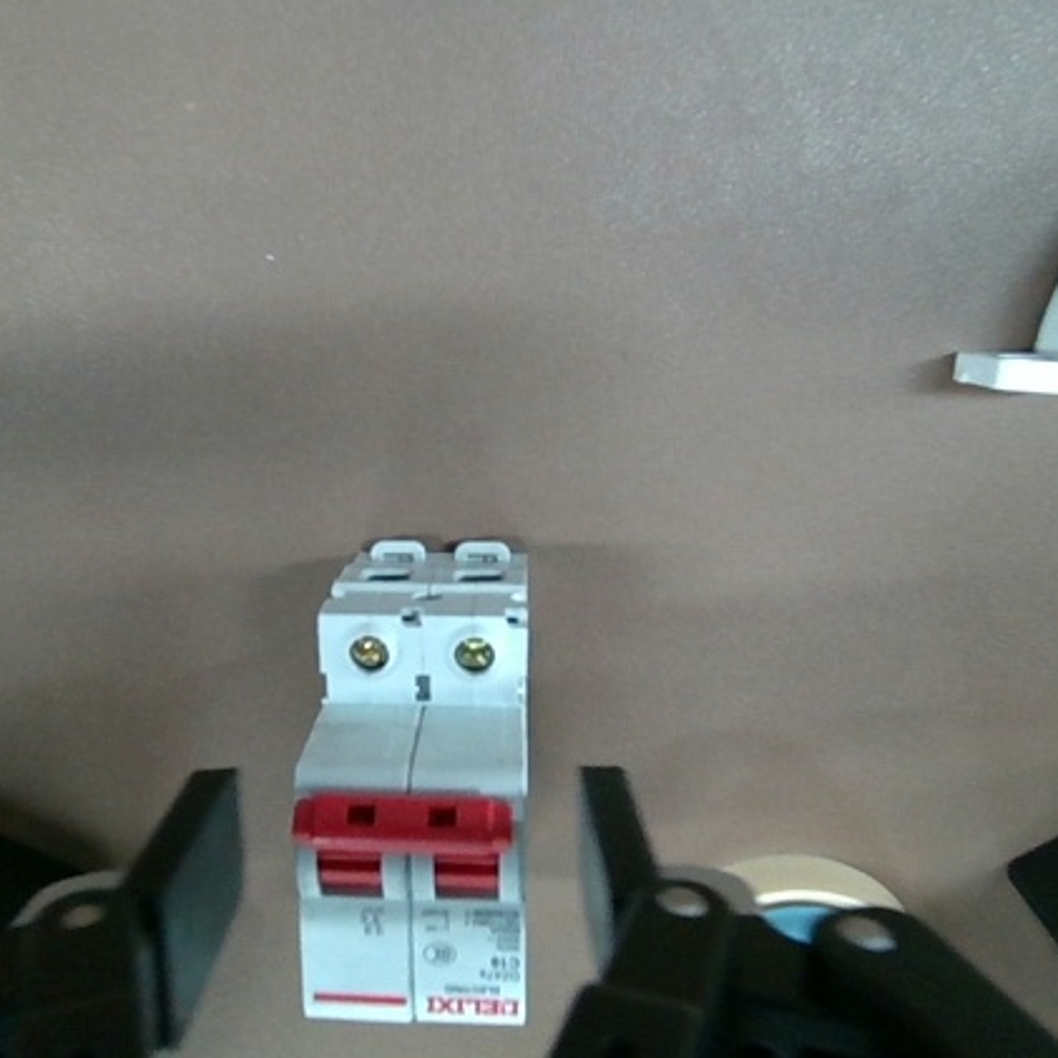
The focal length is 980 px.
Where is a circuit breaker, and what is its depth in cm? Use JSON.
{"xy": [410, 770], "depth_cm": 14.9}
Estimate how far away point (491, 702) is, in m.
0.17
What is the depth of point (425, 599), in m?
0.17
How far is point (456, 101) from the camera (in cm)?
18.6
